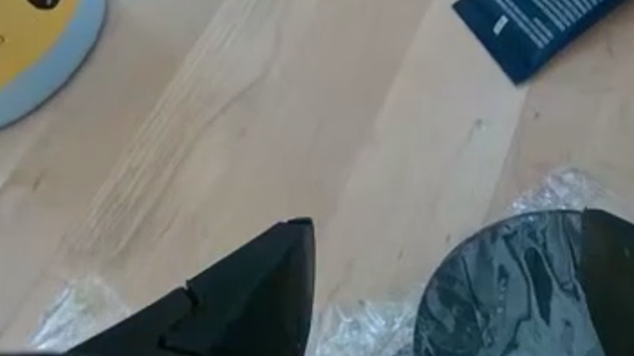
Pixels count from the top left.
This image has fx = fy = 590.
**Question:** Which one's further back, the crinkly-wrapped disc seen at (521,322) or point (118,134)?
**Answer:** point (118,134)

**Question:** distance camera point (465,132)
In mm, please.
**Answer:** ~182 mm

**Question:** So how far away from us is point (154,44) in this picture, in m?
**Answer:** ~0.258 m

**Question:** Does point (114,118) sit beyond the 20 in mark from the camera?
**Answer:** no

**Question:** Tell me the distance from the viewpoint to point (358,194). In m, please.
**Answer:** ~0.186 m

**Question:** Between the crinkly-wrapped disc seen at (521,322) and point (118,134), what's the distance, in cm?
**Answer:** ~16.9 cm

